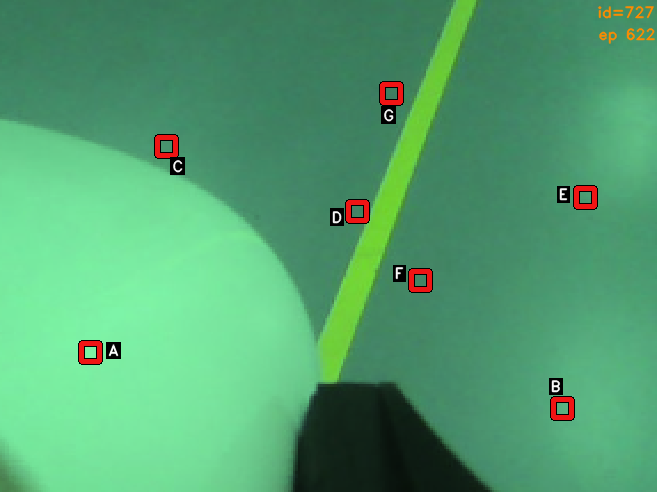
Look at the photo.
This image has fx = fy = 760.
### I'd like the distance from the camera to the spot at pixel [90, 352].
~9 cm.

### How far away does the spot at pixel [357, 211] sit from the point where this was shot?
~150 cm.

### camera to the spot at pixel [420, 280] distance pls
~139 cm.

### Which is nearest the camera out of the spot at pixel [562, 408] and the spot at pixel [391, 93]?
The spot at pixel [562, 408].

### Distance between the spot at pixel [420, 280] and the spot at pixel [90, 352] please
~132 cm.

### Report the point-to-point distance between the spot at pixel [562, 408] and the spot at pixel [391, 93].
~82 cm.

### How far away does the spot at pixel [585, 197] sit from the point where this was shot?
~152 cm.

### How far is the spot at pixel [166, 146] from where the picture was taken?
~163 cm.

